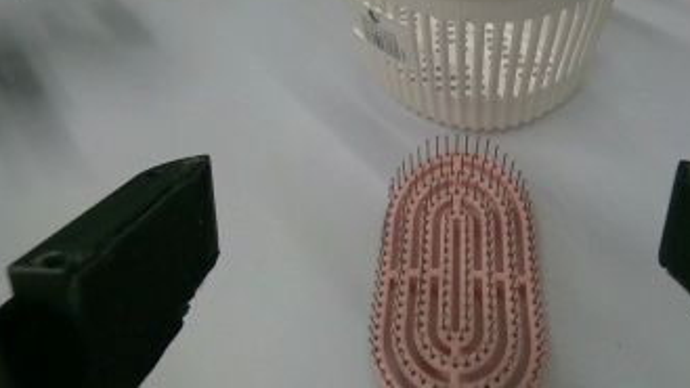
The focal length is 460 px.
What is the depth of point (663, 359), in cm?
18.1
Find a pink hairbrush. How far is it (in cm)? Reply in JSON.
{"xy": [458, 332], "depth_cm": 18.5}
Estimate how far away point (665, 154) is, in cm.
23.7
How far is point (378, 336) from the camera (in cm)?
19.1
